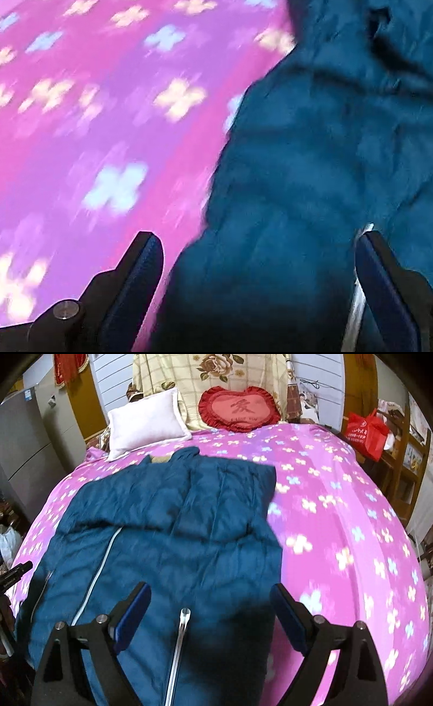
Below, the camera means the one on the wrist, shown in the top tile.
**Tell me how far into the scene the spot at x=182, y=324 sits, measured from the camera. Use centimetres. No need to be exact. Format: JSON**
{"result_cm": 15}

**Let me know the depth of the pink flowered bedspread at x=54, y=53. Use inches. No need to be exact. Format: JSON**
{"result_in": 13}

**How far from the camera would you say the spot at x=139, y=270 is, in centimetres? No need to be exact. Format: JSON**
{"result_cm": 9}

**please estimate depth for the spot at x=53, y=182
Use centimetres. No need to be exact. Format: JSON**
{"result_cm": 23}

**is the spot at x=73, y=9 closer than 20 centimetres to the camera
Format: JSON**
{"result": false}

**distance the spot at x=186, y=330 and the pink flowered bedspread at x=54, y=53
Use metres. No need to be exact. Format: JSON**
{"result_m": 0.30}

